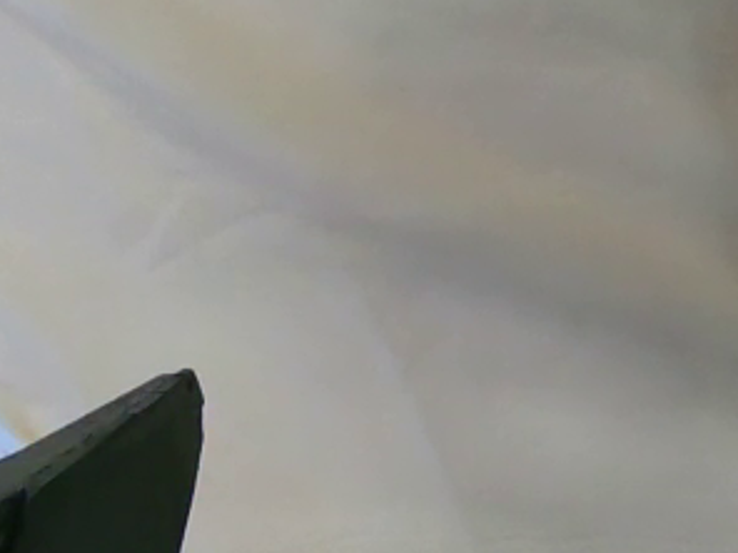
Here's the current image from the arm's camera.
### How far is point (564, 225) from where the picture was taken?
About 186 mm.

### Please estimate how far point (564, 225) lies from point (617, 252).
About 11 mm.

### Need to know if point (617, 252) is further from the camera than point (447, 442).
Nope.

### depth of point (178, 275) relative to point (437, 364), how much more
About 38 mm.

